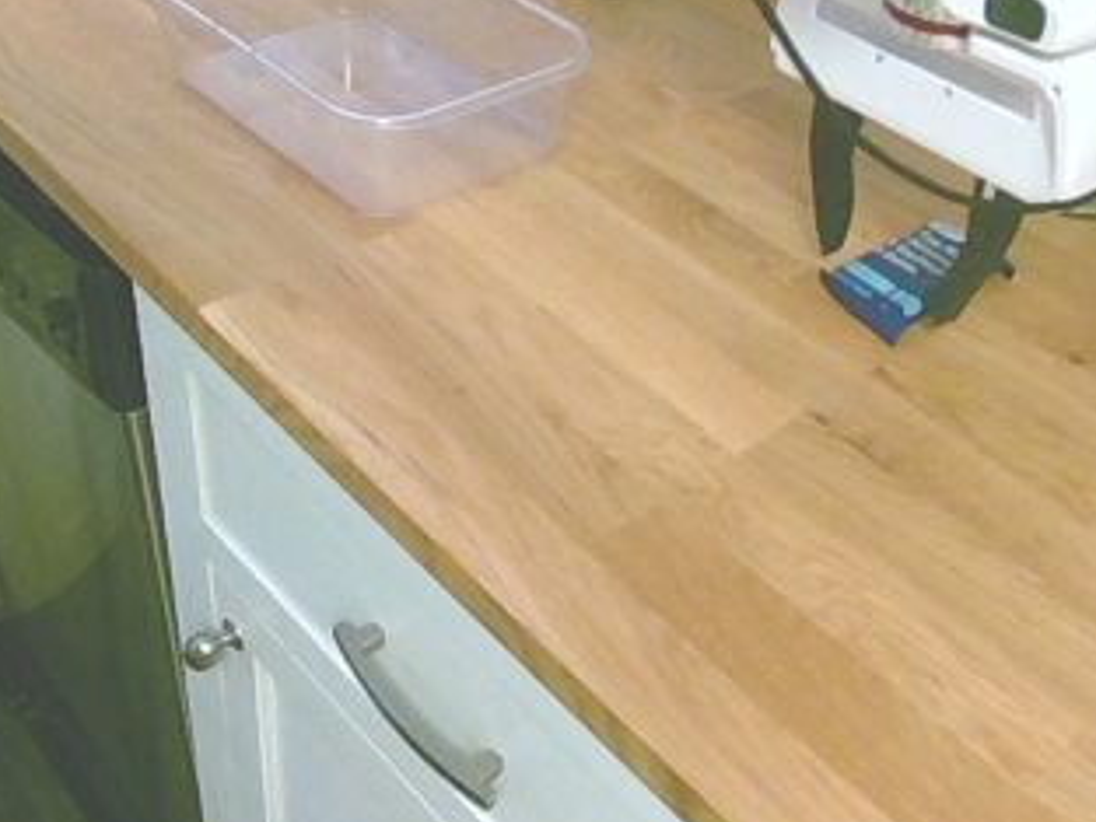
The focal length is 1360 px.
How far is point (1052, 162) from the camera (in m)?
0.618
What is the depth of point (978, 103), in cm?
64.4
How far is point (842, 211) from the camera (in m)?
0.765
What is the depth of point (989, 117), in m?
0.641
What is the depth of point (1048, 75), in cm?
59.8
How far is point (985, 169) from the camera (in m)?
0.653
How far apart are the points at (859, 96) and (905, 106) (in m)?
0.030
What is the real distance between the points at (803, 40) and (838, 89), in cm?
3.4
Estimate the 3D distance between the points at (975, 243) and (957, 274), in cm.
2.3
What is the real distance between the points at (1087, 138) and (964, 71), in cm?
6.9
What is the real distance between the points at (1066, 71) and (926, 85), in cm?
8.4
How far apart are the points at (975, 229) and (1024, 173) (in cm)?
5.1
